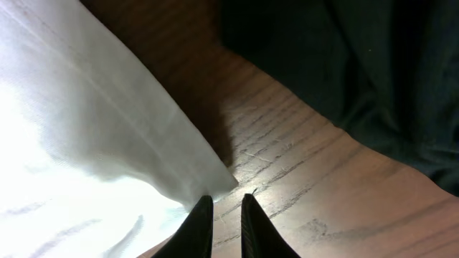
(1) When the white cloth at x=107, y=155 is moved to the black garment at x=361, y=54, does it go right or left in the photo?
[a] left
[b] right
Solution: [b] right
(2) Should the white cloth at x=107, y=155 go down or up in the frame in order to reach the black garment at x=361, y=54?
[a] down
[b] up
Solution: [b] up
